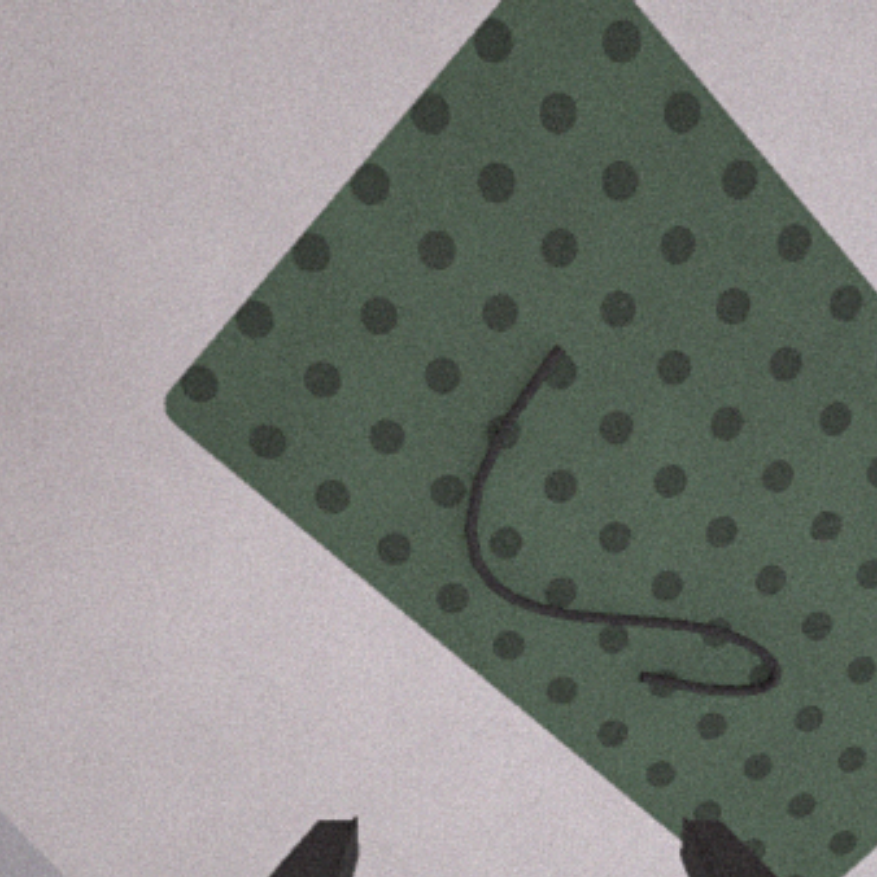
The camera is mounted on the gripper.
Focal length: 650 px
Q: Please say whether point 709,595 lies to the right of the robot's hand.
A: yes
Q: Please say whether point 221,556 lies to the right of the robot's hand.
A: no
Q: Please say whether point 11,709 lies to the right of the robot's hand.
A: no
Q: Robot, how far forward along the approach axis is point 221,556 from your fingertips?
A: 23.3 cm
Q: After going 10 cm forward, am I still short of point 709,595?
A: yes
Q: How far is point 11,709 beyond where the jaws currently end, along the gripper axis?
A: 22.5 cm
